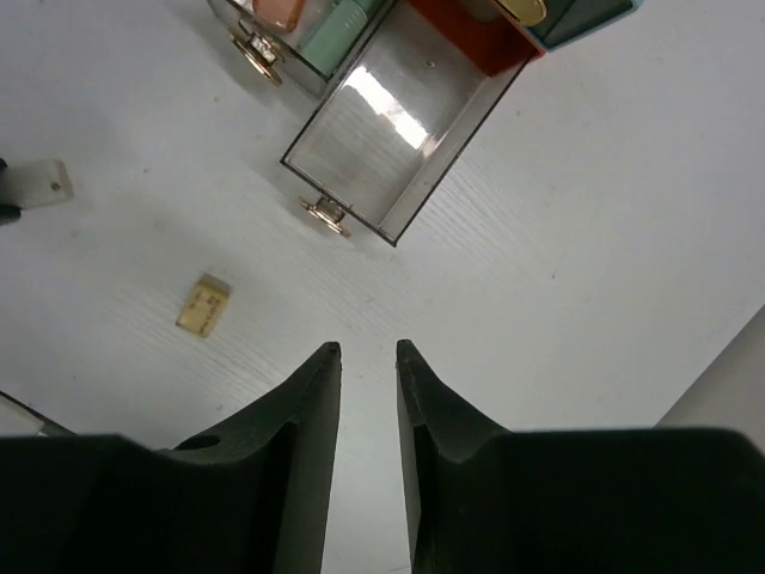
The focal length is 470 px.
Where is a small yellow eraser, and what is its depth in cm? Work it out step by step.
Position in the image: (206, 304)
Opposite edges: (191, 331), (217, 280)
Size in the image = √((217 − 191)² + (331 − 280)²) = 57 px
Physical size ≈ 3.8 cm
Depth = focal length × physical size ÷ size in the image = 470 × 3.8 ÷ 57 = 31.3 cm
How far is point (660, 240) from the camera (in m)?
0.378
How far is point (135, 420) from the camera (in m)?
0.329
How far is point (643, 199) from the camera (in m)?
0.367
